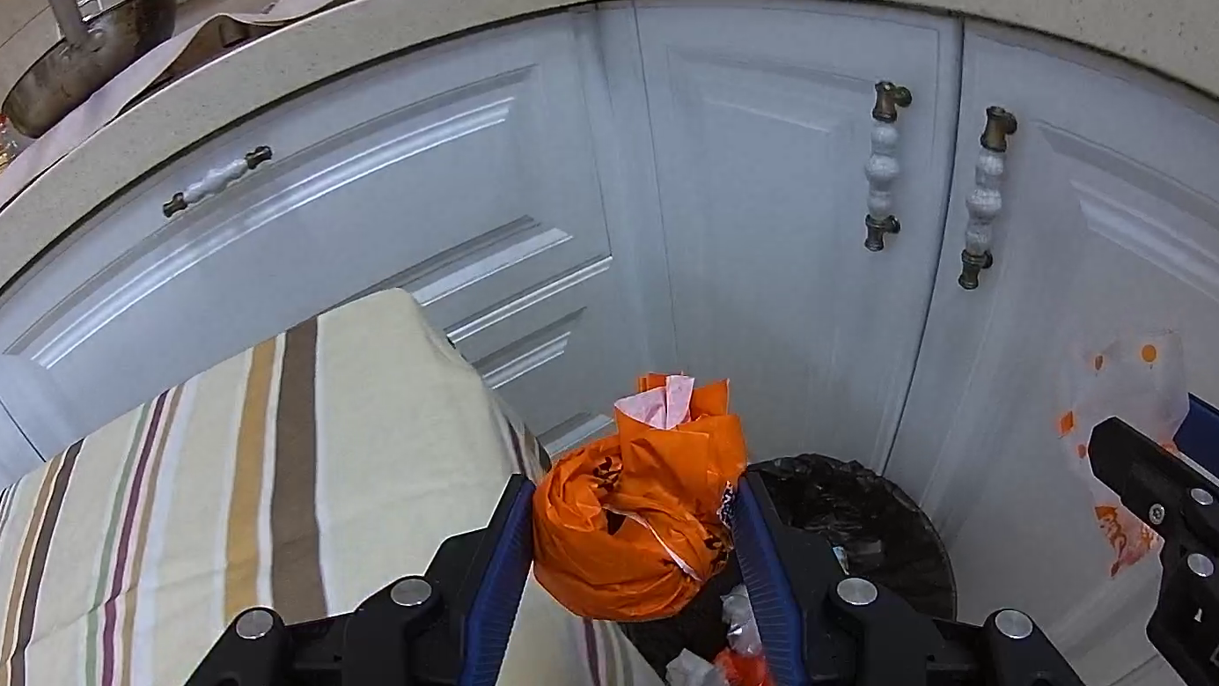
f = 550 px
The orange plastic bag seen at (627, 531) has a width of 4.1cm.
From the lens, the orange plastic bag seen at (627, 531) is about 9.8cm away.
